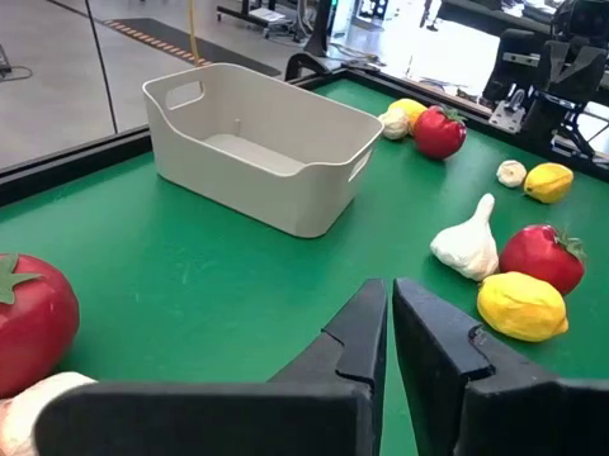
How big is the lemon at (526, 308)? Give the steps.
True size ~ 7.0 cm
Opposite edges: (479, 291), (567, 324)
Apparent size = sqrt((567 - 479)**2 + (324 - 291)**2) = 94 px
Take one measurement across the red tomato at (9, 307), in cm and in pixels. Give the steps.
True size ~ 6.5 cm
Opposite edges: (9, 255), (9, 394)
Apparent size = 394 - 255 = 139 px
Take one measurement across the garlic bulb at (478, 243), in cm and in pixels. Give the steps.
True size ~ 4.9 cm
Opposite edges: (462, 223), (497, 267)
Apparent size = sqrt((497 - 462)**2 + (267 - 223)**2) = 56 px
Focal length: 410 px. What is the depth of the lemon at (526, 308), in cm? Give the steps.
Distance = focal length * true size / apparent size = 410 * 7.0 / 94 = 30.5 cm
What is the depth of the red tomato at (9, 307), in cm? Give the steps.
Distance = focal length * true size / apparent size = 410 * 6.5 / 139 = 19.2 cm
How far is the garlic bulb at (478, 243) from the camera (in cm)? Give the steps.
Distance = focal length * true size / apparent size = 410 * 4.9 / 56 = 35.9 cm
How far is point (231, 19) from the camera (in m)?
4.280
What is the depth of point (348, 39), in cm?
427.8
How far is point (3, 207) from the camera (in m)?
0.314
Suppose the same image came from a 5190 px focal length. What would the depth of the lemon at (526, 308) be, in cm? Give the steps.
Distance = focal length * true size / apparent size = 5190 * 7.0 / 94 = 386.5 cm
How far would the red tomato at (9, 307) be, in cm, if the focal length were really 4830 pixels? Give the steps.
Distance = focal length * true size / apparent size = 4830 * 6.5 / 139 = 225.9 cm
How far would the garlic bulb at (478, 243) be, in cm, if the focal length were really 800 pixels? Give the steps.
Distance = focal length * true size / apparent size = 800 * 4.9 / 56 = 70.0 cm
